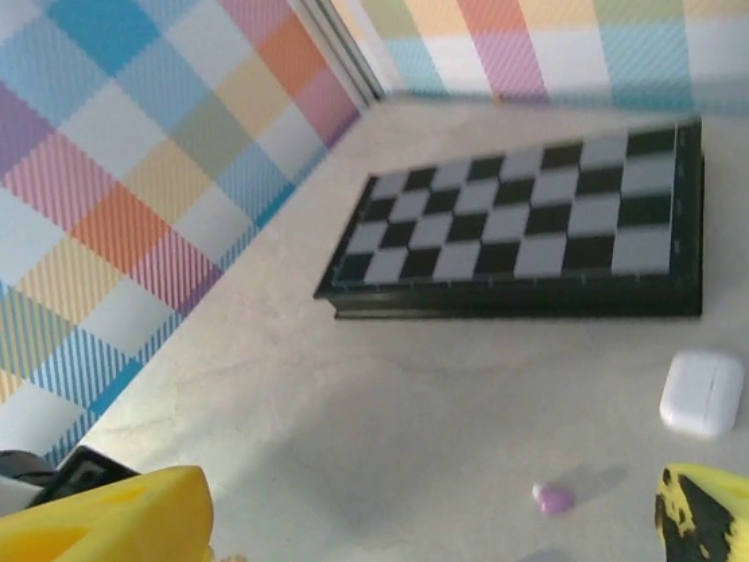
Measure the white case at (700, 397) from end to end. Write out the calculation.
Physical size ≈ 6.0 cm
Opposite edges: (692, 436), (712, 349)
Size in the image = √((712 - 692)² + (436 - 349)²) = 89 px
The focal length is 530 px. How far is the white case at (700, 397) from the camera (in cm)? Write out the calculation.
Depth = focal length · physical size / size in the image = 530 · 6.0 / 89 = 35.7 cm
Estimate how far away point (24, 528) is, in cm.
7.0
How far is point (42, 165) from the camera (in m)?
0.612
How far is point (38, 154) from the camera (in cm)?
60.7
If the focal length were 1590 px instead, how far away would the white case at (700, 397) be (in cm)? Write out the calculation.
Depth = focal length · physical size / size in the image = 1590 · 6.0 / 89 = 107.2 cm
